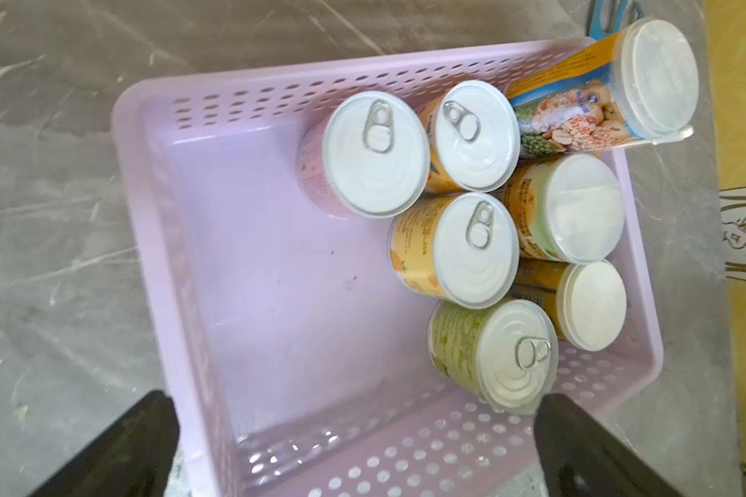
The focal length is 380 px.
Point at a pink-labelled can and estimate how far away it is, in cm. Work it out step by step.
Location: (364, 151)
Endpoints: (329, 114), (405, 209)
Size in pixels = √((405 − 329)² + (209 − 114)²) = 122 px
Actual size ≈ 7.4 cm
Distance from the camera = focal length × actual size / size in pixels = 380 × 7.4 / 122 = 23.0 cm
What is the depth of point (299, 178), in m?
0.278
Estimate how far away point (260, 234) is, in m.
0.269
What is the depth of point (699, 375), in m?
0.457
